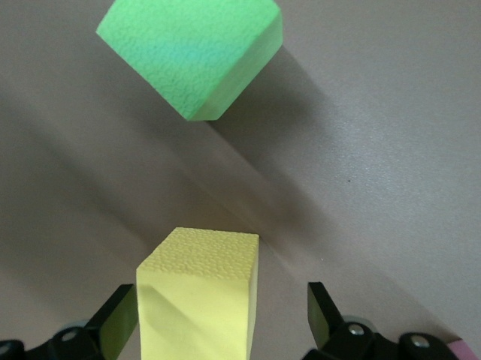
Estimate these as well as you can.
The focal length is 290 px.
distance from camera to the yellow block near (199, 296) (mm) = 143
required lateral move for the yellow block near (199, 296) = left
